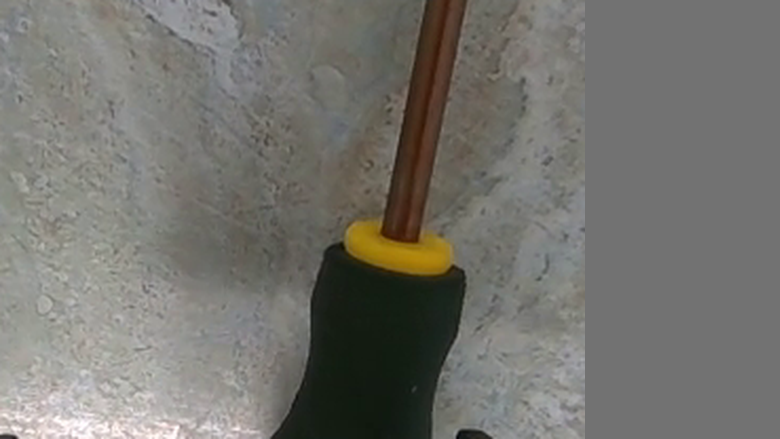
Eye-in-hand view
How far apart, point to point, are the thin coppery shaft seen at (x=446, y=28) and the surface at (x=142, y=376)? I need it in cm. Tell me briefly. Around 6.8 cm, point to point.
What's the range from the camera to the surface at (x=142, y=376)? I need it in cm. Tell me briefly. 12.7 cm.
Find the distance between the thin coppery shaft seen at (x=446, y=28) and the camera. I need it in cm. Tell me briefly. Roughly 10.4 cm.
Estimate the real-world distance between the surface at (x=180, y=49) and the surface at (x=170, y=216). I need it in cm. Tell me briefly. I'd say 2.4 cm.
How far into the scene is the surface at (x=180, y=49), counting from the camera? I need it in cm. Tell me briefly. I'd estimate 11.3 cm.
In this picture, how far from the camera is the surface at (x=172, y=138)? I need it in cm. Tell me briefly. The surface at (x=172, y=138) sits about 11.7 cm away.
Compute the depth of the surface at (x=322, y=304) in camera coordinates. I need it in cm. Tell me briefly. Around 10.8 cm.
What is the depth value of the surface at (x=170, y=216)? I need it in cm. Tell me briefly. I'd estimate 12.0 cm.
